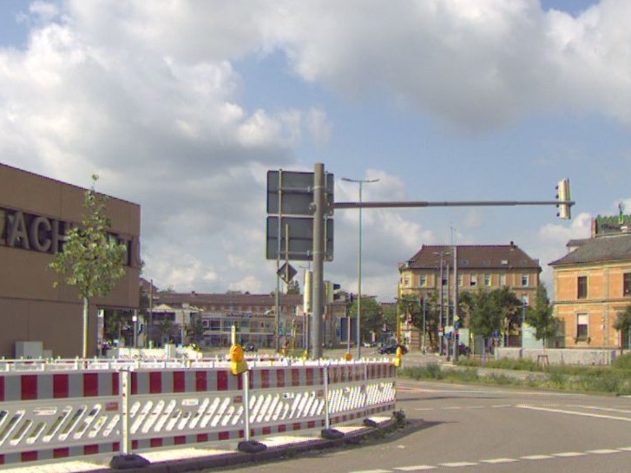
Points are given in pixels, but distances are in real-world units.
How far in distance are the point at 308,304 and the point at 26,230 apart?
14106 millimetres

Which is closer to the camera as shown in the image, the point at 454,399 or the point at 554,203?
the point at 454,399

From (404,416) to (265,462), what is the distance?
7.04 m

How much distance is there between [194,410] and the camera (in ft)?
55.4

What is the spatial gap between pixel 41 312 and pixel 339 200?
14545 millimetres

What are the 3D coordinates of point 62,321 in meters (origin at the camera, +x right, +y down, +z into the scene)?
(-10.23, 3.26, 33.47)

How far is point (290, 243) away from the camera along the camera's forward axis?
23497 millimetres

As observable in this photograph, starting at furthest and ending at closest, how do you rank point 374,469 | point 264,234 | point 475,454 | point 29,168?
point 29,168
point 264,234
point 475,454
point 374,469

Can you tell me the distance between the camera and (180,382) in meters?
10.3

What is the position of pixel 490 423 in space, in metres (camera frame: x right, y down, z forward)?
(3.03, 3.15, 15.12)

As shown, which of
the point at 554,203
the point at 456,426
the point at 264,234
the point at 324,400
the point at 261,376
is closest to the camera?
the point at 261,376

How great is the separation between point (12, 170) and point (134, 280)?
9.71m

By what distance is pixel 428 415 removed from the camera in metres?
17.1

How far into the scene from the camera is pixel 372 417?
14692mm

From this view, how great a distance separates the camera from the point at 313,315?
2304 cm

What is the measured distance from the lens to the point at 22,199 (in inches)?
1233

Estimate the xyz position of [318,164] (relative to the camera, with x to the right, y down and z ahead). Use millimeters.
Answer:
(46, -1857, 23727)

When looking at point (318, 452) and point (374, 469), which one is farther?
point (318, 452)

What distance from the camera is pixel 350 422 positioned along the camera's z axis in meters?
14.2

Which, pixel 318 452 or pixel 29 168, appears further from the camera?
pixel 29 168

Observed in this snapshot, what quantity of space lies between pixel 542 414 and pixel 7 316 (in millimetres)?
20557

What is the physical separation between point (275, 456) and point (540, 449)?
350 cm

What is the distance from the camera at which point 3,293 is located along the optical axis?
3014cm
